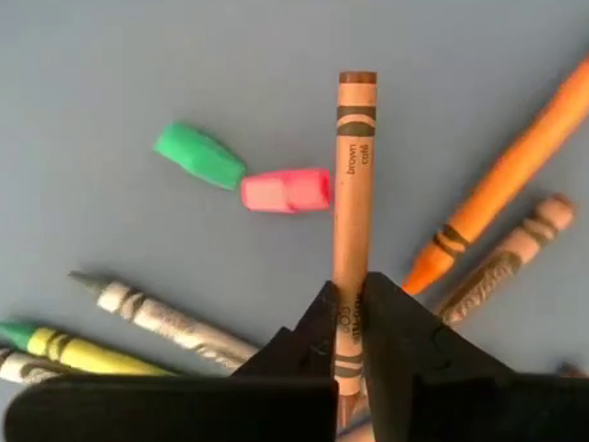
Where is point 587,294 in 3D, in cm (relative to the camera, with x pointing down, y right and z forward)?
(2.2, 8.8, 12.5)

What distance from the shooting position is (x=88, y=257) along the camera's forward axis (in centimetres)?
13.2

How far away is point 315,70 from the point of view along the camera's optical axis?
4.49 inches

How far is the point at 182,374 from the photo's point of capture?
0.469 feet

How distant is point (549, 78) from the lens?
111 mm

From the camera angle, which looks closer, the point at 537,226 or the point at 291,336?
the point at 291,336

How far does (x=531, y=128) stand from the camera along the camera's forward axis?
11.0cm

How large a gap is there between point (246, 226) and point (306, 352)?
6.6 centimetres

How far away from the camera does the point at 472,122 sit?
0.115 meters

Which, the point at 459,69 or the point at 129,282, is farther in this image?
the point at 129,282

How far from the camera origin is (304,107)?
0.117m

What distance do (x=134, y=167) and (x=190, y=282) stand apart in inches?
1.54

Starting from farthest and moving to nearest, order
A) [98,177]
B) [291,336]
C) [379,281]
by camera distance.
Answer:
[98,177] > [379,281] > [291,336]

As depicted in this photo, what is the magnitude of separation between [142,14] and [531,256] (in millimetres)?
126

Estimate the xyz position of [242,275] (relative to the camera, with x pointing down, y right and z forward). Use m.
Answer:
(0.017, -0.016, 0.130)

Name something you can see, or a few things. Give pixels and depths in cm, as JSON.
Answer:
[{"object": "brown paper-wrapped crayon", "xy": [351, 178], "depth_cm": 9.1}]

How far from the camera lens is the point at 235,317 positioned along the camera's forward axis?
134 millimetres

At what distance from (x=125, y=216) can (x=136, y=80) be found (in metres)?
0.040
